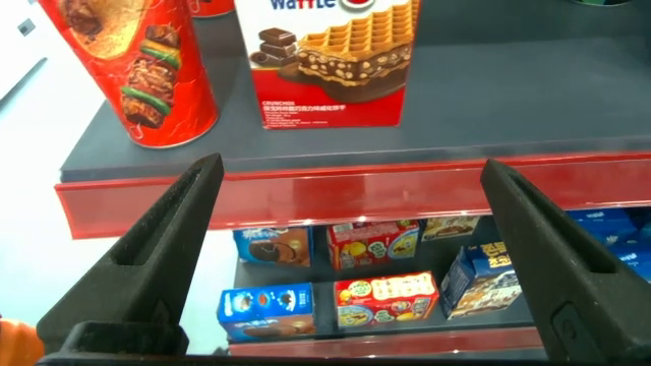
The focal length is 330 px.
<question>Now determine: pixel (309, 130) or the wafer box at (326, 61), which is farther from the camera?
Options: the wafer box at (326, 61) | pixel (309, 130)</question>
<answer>pixel (309, 130)</answer>
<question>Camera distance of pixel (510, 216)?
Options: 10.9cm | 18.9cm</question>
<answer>10.9cm</answer>
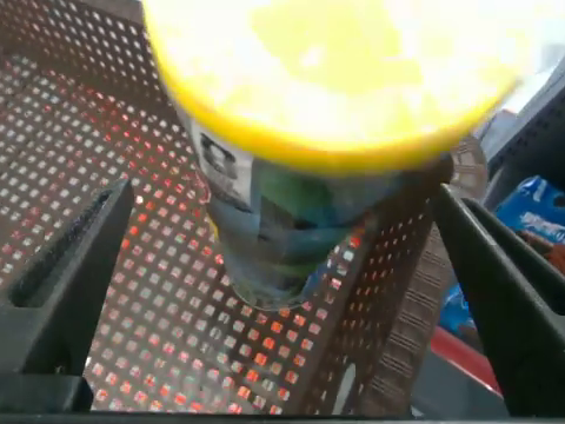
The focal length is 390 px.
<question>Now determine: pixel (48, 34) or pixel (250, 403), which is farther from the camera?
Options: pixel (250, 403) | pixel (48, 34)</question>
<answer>pixel (48, 34)</answer>
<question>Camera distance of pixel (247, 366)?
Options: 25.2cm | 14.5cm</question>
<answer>25.2cm</answer>
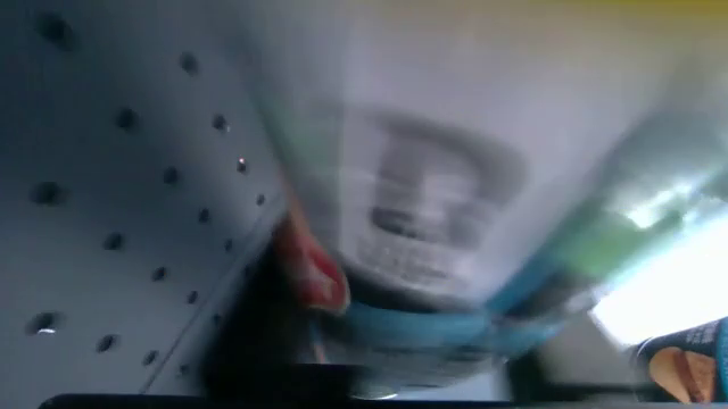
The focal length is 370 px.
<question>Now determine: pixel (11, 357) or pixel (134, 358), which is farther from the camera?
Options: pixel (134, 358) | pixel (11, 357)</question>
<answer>pixel (134, 358)</answer>
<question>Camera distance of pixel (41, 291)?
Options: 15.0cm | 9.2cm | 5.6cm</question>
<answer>9.2cm</answer>
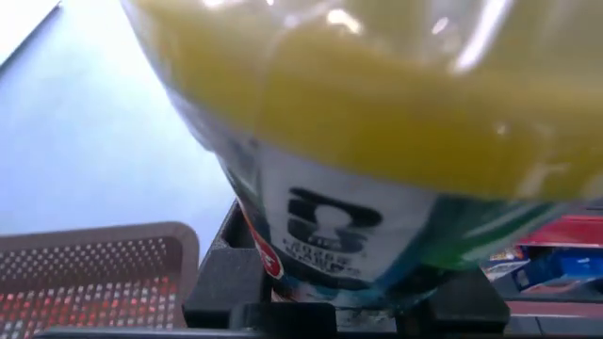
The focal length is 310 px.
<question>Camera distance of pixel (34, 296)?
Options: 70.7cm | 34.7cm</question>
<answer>34.7cm</answer>
